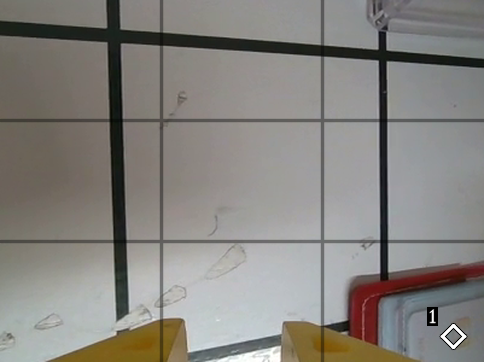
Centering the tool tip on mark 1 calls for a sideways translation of 8.6 centimetres to the right.
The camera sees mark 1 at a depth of 18.5 centimetres.
